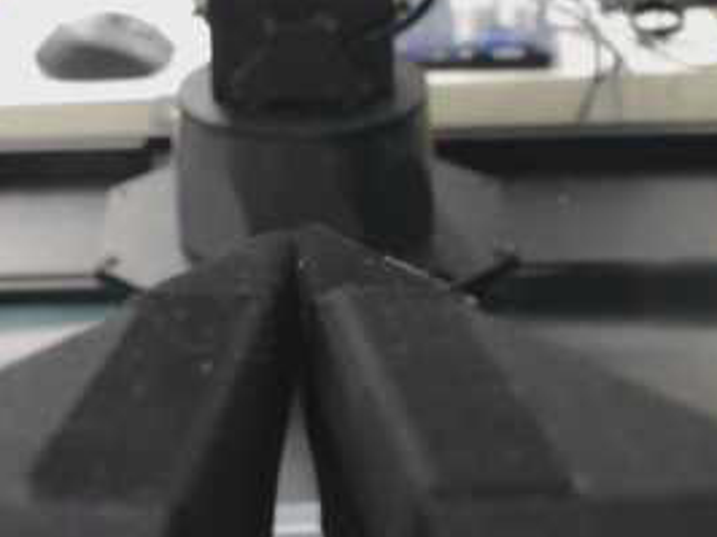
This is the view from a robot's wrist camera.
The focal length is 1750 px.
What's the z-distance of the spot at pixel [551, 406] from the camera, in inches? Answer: Roughly 4.0 inches
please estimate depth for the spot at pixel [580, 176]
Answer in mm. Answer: Roughly 939 millimetres
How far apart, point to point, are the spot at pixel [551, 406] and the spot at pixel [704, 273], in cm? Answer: Roughly 75.7 centimetres
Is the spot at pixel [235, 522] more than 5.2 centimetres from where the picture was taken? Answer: Yes
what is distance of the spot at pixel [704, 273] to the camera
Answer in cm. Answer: Roughly 84.3 centimetres
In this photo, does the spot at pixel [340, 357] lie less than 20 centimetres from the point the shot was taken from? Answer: Yes
